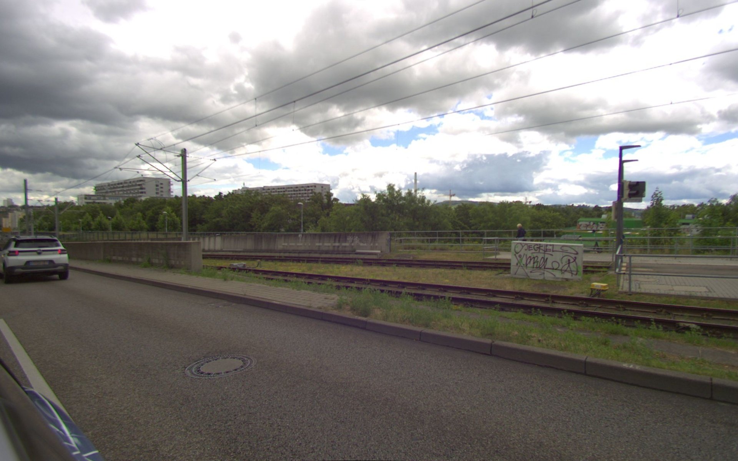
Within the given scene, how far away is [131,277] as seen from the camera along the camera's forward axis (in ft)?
42.8

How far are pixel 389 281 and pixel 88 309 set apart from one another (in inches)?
359

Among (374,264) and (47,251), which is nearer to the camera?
(47,251)

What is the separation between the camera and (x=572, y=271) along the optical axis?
41.4 feet

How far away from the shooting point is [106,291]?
10.8m

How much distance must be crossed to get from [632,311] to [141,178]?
27.1 meters

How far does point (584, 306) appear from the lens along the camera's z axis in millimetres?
8948

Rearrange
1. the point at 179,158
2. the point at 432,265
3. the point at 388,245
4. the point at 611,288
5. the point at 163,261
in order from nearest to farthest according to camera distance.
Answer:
the point at 611,288 → the point at 163,261 → the point at 432,265 → the point at 388,245 → the point at 179,158

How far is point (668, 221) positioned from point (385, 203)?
1931 centimetres

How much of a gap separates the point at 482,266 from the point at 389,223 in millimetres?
16329

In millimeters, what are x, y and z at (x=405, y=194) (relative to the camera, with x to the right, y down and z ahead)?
(4025, -3232, 36334)

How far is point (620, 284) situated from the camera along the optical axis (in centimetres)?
1040

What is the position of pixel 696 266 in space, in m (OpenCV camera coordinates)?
(11.83, 1.30, 13.62)

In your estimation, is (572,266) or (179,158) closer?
(572,266)

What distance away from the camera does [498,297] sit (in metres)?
10.3

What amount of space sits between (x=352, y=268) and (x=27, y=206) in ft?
127

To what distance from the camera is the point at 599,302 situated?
8944 mm

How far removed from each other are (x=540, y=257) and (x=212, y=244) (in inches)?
1150

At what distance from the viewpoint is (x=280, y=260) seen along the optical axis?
78.2ft

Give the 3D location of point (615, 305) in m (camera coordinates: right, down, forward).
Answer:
(5.74, 1.70, 8.75)

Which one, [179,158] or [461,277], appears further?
[179,158]

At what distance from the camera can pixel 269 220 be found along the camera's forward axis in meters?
76.2

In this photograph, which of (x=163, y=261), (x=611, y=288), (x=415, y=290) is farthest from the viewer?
(x=163, y=261)
